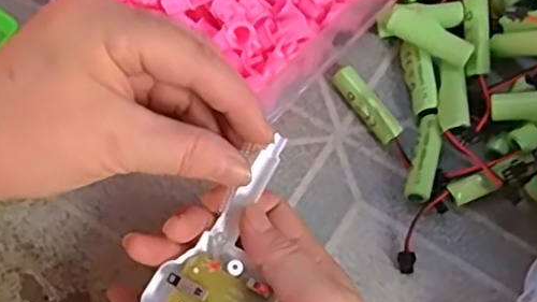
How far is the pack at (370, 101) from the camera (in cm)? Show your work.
Opposite edges: (336, 70), (395, 140)
Physical span ≈ 5.3 cm
Span in pixels = sqrt((395 - 336)^2 + (140 - 70)^2) = 92 px
Focal length ≈ 620 px
Distance = focal length * physical span / span in pixels = 620 * 5.3 / 92 = 35.7 cm
